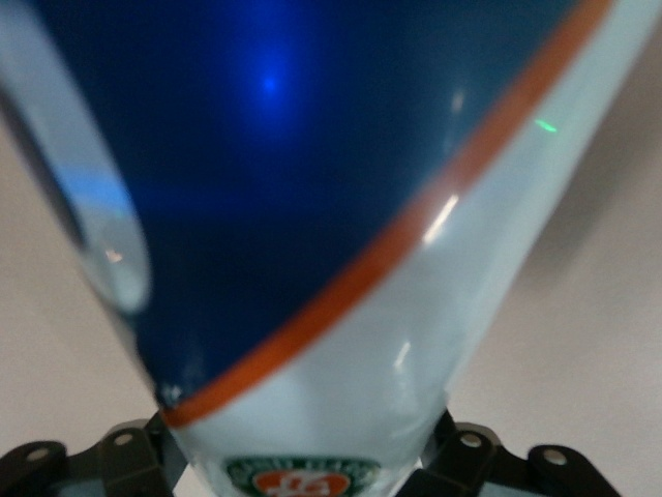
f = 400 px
the can @ (310, 260) alignment move from the gripper axis: Right: 3 mm, then up: 64 mm
